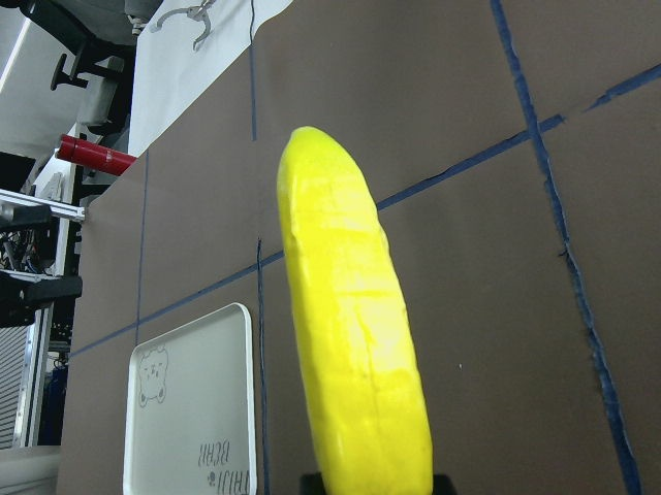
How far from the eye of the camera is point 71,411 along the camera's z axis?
110.9cm

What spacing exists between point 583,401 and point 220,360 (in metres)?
0.494

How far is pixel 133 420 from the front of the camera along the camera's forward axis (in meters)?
0.859

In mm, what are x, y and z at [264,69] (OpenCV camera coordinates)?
(-107, -284, 768)

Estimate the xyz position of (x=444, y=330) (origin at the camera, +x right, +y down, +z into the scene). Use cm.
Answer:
(10.4, 7.8, 43.9)

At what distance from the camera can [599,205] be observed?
1.192ft

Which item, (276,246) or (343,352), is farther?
(276,246)

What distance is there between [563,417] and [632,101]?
24.3 cm

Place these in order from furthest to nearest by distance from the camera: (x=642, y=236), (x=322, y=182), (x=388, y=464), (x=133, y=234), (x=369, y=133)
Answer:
1. (x=133, y=234)
2. (x=369, y=133)
3. (x=642, y=236)
4. (x=322, y=182)
5. (x=388, y=464)

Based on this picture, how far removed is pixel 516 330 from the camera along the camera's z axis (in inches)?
15.39

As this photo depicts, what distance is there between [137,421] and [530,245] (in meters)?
0.749

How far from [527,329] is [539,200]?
107 millimetres

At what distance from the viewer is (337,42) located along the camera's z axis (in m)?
0.642

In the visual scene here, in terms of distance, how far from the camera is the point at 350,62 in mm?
613

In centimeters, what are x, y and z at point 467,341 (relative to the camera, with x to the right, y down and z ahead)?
(11.9, 8.5, 42.0)

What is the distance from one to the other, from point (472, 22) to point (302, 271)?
45.1cm

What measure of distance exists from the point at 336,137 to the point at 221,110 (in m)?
0.334

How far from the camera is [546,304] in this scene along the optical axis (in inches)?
14.84

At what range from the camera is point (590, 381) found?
1.129 ft

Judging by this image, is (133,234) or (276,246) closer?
(276,246)

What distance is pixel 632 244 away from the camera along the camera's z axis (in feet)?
1.122

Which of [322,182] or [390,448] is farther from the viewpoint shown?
[322,182]

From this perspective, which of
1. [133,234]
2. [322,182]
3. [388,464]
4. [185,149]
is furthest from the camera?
[133,234]
